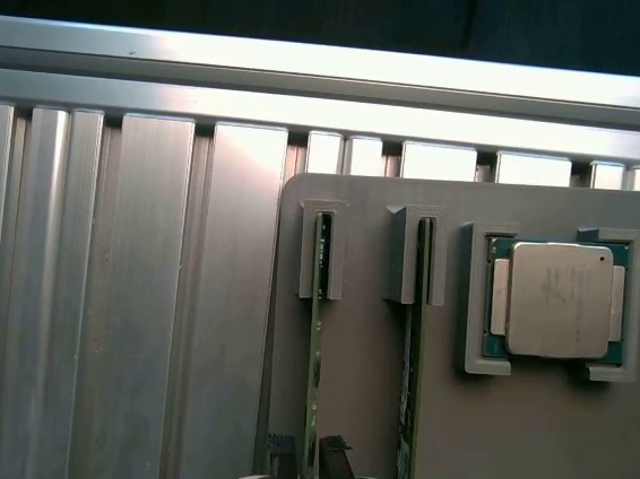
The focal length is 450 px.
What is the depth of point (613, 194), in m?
0.179
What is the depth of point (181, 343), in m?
0.189
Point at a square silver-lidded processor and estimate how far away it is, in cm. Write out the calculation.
Pixel: (561, 281)
Endpoints: (556, 357), (563, 243)
Span in the image = √((563 − 556)² + (357 − 243)²) = 114 px
Physical span ≈ 4.2 cm
Distance = focal length × physical span ÷ span in the image = 450 × 4.2 ÷ 114 = 16.6 cm
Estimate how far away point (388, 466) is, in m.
0.179
